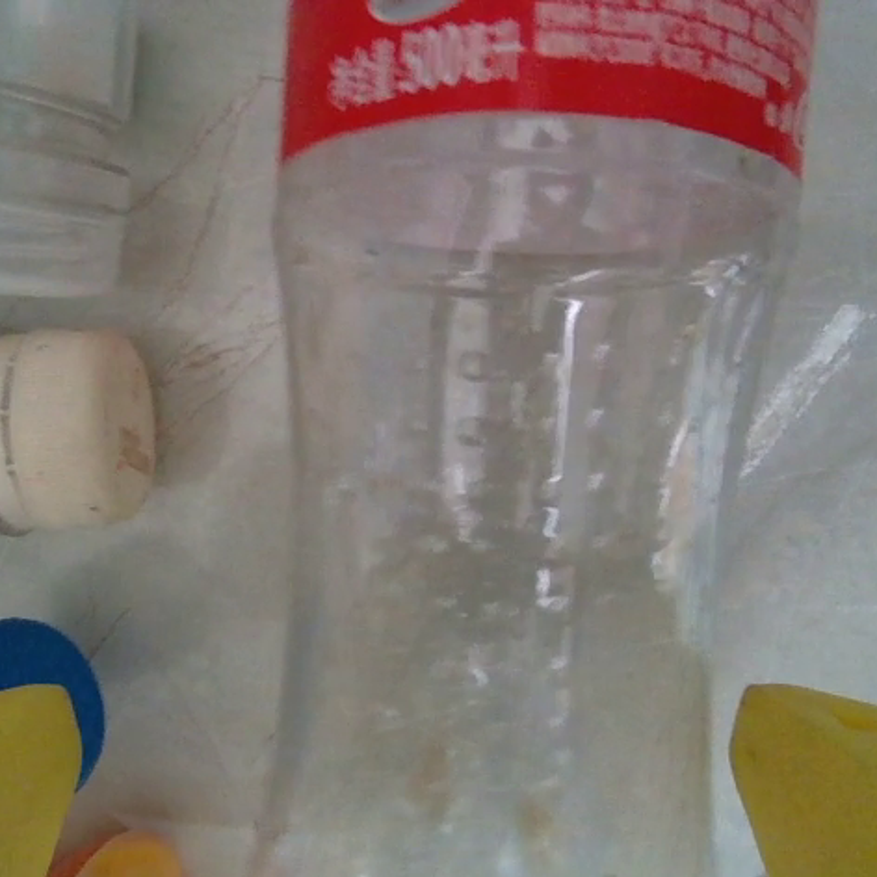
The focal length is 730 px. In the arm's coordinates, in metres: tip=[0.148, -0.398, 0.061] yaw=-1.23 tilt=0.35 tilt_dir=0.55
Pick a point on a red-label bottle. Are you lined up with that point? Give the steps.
Red-label bottle: pixel (539, 521)
Spot straight below the gripper: (418, 625)
Gap right in the image ≈ 0.021 m
Gap up in the image ≈ 0.019 m
Image right, in the arm's axes = (cos(yaw), sin(yaw)) = (cos(-1.23), sin(-1.23)) = (0.334, -0.942)
Image up, in the arm's axes = (-sin(yaw), cos(yaw)) = (0.942, 0.334)
Move = gap right × image right + gap up × image up = 0.021 × (0.334, -0.942) + 0.019 × (0.942, 0.334) = (0.025, -0.013) m
Target = tip + move = (0.148, -0.398) + (0.025, -0.013) = (0.173, -0.411) m
Length of the move = √(0.025² + (-0.013)²) = 0.028 m
Lined up (within 0.02 m)? 0.028 ≥ 0.02, so no
